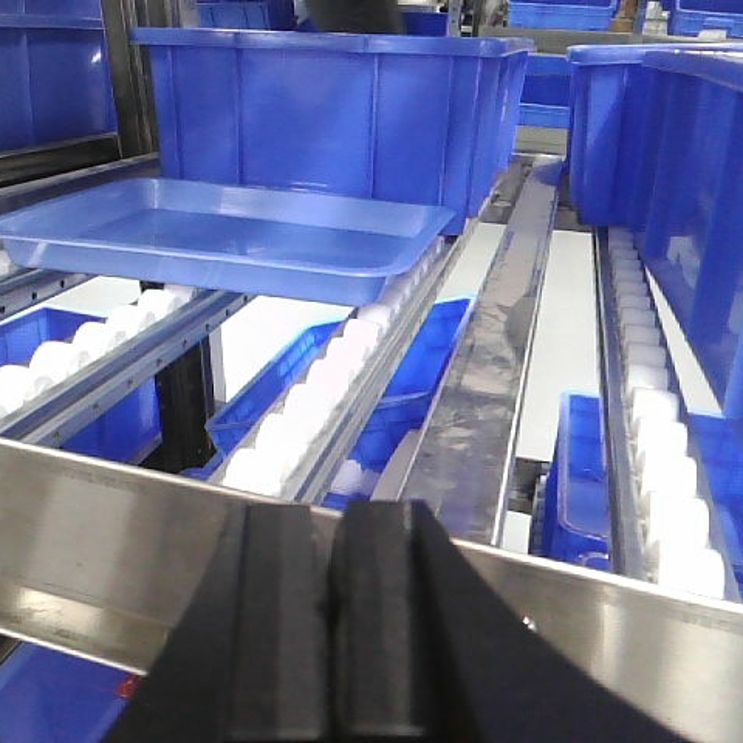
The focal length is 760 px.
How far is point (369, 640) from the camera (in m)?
0.085
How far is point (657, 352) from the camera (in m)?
0.459
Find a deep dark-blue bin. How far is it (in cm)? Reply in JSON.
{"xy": [324, 116], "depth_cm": 74.8}
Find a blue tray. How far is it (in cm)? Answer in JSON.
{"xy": [217, 236], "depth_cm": 68.0}
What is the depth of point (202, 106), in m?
0.787
